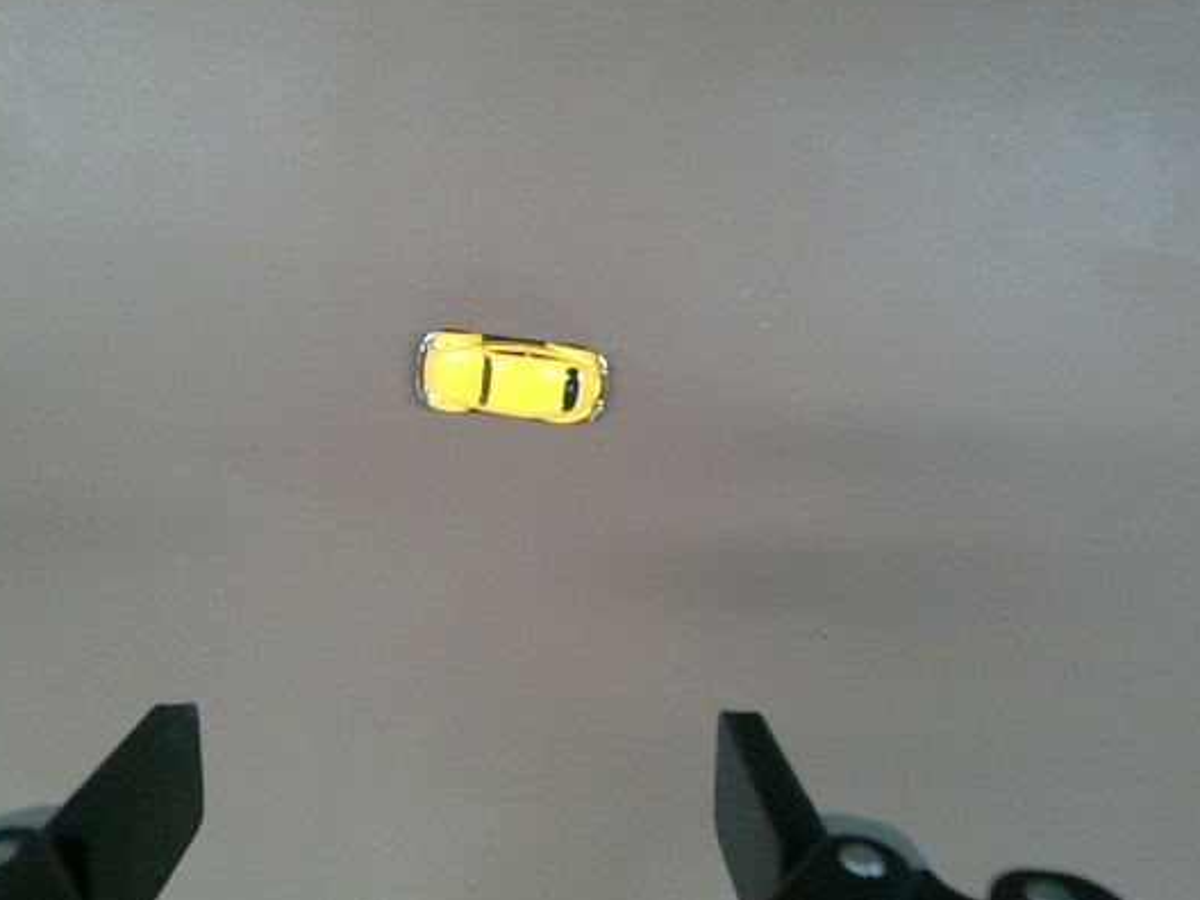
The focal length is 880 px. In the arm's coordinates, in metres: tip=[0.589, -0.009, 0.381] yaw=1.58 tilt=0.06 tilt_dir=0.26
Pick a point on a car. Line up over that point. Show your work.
Car: at (510, 378)
Where the gripper would land: (489, 408)
Gap right in the image ~ 0.012 m
Gap up in the image ~ 0.018 m
Image right, in the arm's axes = (cos(yaw), sin(yaw)) = (cos(1.58), sin(1.58)) = (-0.009, 1.000)
Image up, in the arm's axes = (-sin(yaw), cos(yaw)) = (-1.000, -0.009)
Move = gap right * image right + gap up * image up = 0.012 * (-0.009, 1.000) + 0.018 * (-1.000, -0.009) = (-0.018, 0.012) m
Goal = tip + move = (0.589, -0.009) + (-0.018, 0.012) = (0.571, 0.003) m
Length of the move = sqrt((-0.018)**2 + 0.012**2) = 0.022 m
Lined up already (within 0.02 m)? 0.022 >= 0.02, so no
